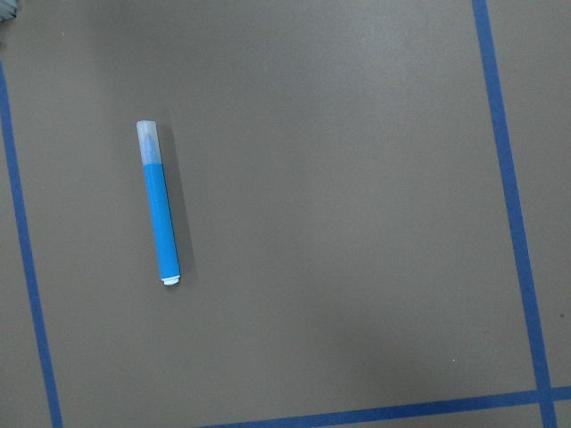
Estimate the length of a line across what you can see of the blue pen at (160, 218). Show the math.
True size ≈ 13.4 cm
Opposite edges: (145, 121), (171, 284)
Size in pixels = √((171 − 145)² + (284 − 121)²) = 165 px
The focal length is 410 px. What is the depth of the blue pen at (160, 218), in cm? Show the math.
Distance from the camera = focal length × true size ÷ size in pixels = 410 × 13.4 ÷ 165 = 33.3 cm
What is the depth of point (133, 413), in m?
0.345
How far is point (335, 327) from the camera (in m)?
0.323
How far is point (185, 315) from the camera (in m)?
0.339
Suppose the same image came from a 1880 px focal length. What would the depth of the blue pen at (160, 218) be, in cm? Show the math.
Distance from the camera = focal length × true size ÷ size in pixels = 1880 × 13.4 ÷ 165 = 152.7 cm
